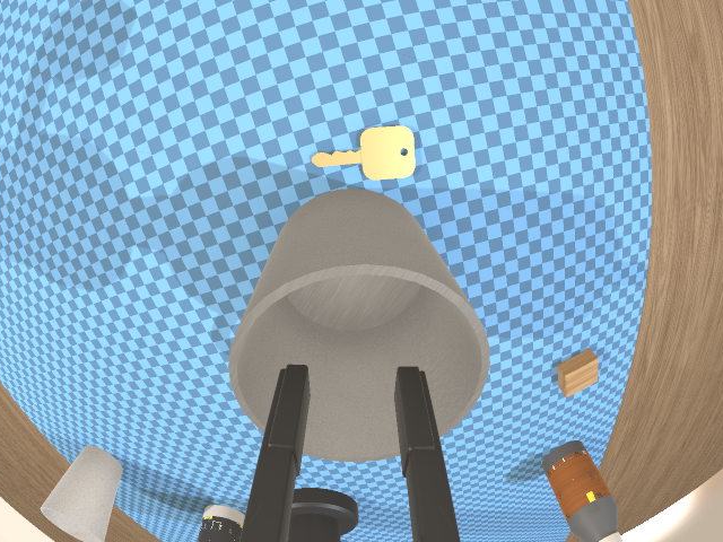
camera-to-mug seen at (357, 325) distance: 21.8 cm
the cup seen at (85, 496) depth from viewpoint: 22.2 cm
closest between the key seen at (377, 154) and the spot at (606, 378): the key seen at (377, 154)
